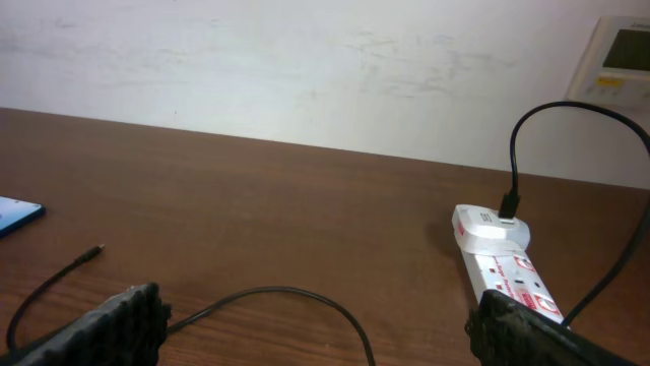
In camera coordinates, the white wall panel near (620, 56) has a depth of 47.9 centimetres.
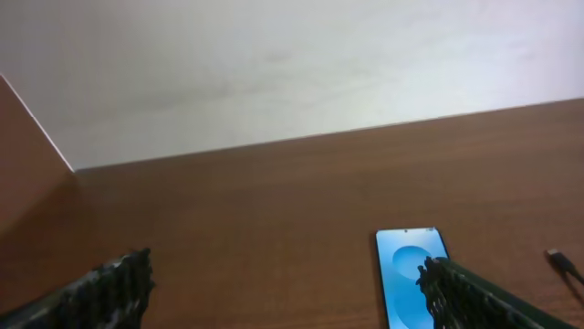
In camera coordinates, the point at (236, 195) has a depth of 50.2 centimetres.
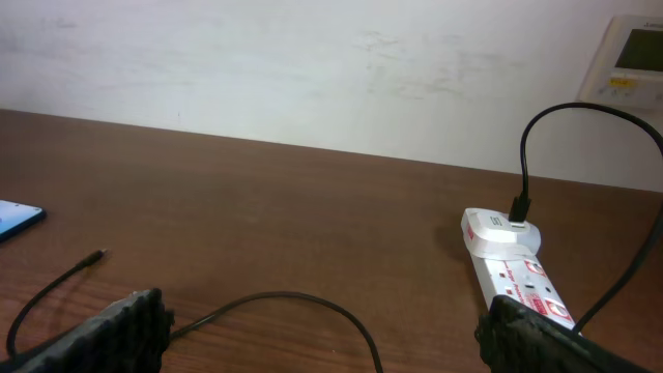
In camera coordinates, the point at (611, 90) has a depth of 50.4 centimetres.
